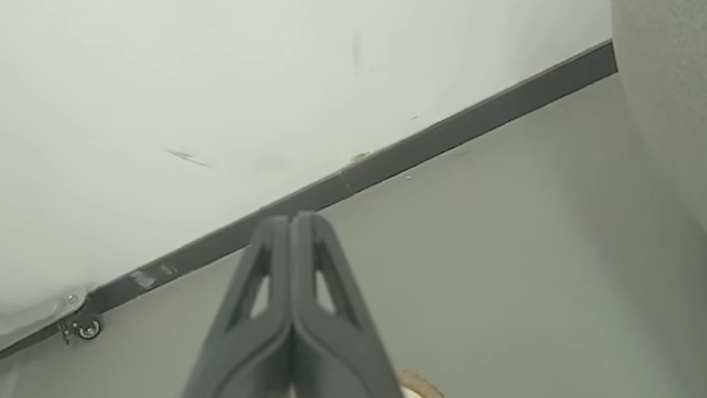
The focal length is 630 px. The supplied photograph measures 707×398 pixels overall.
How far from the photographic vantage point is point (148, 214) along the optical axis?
3.130 feet

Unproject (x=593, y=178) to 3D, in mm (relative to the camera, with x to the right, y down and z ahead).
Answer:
(274, -21, 779)

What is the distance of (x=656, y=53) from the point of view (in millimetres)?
458

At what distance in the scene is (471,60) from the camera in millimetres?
847

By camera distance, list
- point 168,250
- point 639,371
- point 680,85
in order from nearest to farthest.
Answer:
point 680,85
point 639,371
point 168,250

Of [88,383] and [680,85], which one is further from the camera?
[88,383]

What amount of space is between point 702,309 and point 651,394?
0.318ft

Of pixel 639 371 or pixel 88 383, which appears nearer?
pixel 639 371

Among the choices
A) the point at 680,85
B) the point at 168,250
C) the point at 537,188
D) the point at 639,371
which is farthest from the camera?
the point at 168,250

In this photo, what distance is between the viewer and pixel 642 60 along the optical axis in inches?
19.14

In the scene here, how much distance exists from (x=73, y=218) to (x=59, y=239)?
5.7 cm

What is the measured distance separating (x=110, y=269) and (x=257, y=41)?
0.479 meters

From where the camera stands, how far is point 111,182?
910 millimetres

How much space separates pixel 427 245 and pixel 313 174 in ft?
0.687

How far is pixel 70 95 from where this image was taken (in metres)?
0.816

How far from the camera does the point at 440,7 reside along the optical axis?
795 mm

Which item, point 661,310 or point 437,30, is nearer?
point 661,310

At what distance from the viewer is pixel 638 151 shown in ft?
2.544

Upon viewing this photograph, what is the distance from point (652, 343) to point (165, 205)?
663mm

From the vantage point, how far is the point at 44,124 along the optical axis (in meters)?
0.839

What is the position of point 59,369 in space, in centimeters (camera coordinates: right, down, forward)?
(-50.5, 29.1, 100.9)

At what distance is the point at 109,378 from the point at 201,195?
0.327 metres

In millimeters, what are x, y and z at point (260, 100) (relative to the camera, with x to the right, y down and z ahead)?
(-125, -130, 848)
